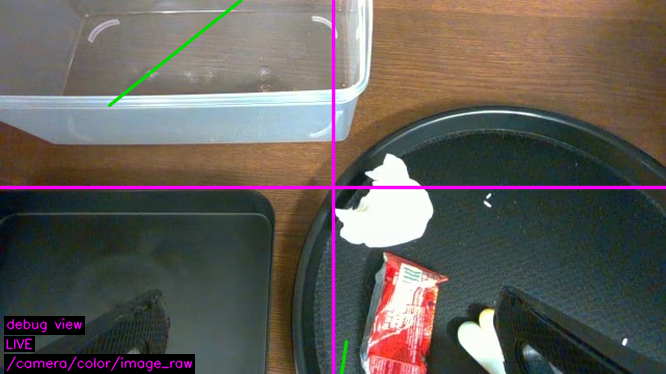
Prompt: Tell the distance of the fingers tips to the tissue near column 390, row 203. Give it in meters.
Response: 0.169 m

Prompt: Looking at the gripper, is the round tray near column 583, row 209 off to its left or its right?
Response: right

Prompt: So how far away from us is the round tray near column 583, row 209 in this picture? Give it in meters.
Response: 0.301 m

